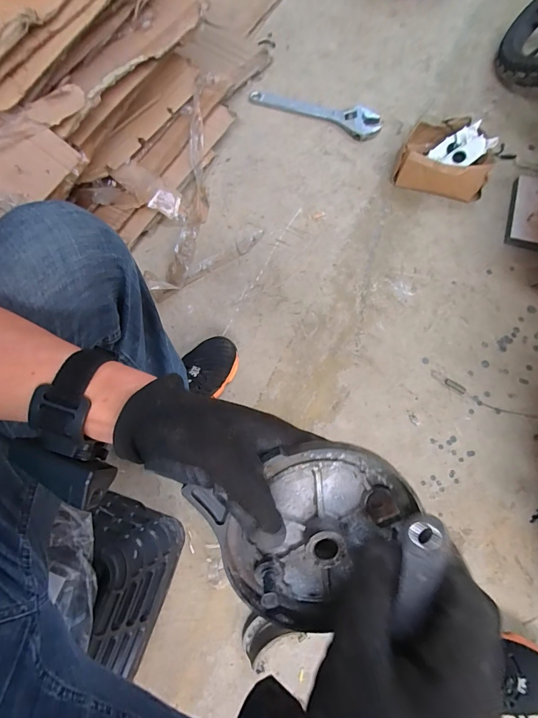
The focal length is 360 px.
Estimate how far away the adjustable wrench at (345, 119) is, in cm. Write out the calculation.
Edges: (254, 91), (377, 134)
Actual size parallel to the image plane ~ 33.9 cm
Size in pixels = sqrt((377 - 254)**2 + (134 - 91)**2) = 130 px
Depth = focal length * actual size / size in pixels = 360 * 33.9 / 130 = 93.9 cm
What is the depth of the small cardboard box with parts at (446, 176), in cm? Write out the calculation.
Edges: (397, 163), (493, 162)
Actual size parallel to the image plane ~ 22.7 cm
Size in pixels = sqrt((493 - 397)**2 + (163 - 162)**2) = 96 px
Depth = focal length * actual size / size in pixels = 360 * 22.7 / 96 = 85.1 cm
